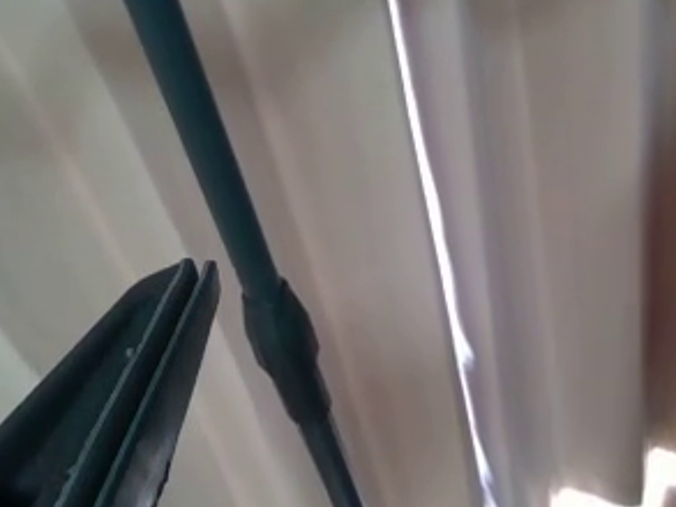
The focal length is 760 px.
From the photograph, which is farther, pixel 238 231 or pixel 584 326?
pixel 584 326

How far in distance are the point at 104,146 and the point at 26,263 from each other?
0.421 ft

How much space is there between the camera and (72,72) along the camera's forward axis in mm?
509

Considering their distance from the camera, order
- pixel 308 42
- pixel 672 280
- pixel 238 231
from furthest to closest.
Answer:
pixel 672 280
pixel 308 42
pixel 238 231

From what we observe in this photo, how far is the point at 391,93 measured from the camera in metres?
0.543

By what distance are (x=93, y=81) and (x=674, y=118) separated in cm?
45.5

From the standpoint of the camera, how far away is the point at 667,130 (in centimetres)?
62.7

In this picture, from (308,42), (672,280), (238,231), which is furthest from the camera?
(672,280)

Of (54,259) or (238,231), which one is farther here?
(54,259)

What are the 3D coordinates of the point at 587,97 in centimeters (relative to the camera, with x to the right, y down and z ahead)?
(20.0, -12.5, 59.1)

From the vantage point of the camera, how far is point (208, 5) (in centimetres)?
49.5

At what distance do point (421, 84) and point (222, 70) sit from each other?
138 mm

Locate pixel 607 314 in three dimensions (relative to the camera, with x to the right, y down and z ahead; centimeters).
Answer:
(28.3, 6.3, 75.5)

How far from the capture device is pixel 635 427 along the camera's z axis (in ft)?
2.926

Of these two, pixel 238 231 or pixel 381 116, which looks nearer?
pixel 238 231

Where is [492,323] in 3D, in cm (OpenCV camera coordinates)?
(15.3, 6.8, 72.5)

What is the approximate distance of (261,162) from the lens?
1.861 feet

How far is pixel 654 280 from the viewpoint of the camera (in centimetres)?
74.8

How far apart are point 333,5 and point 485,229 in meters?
0.250

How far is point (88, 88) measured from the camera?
1.696 feet

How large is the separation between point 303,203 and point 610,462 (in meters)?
0.595

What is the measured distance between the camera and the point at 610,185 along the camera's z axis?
2.131 ft

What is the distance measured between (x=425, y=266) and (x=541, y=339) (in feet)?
0.586
